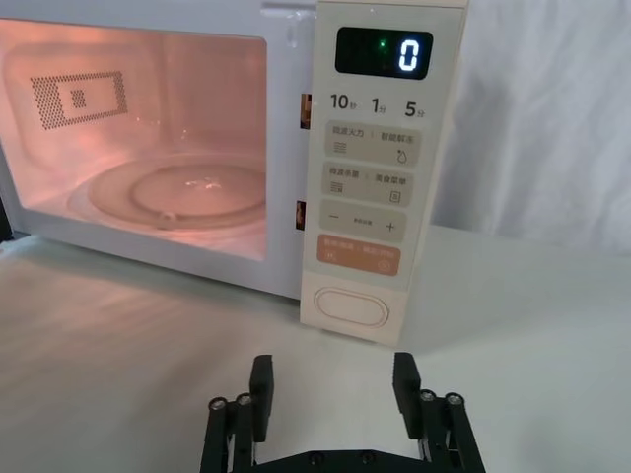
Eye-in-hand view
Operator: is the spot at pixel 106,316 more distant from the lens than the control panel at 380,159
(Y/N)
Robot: Y
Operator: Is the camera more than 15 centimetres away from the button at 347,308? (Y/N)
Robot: Y
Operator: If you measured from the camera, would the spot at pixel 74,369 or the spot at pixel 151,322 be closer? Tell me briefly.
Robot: The spot at pixel 74,369 is the nearer one.
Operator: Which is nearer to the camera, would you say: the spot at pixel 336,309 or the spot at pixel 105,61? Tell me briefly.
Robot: The spot at pixel 336,309 is nearer the lens.
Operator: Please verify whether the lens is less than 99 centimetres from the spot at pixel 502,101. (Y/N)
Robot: Y
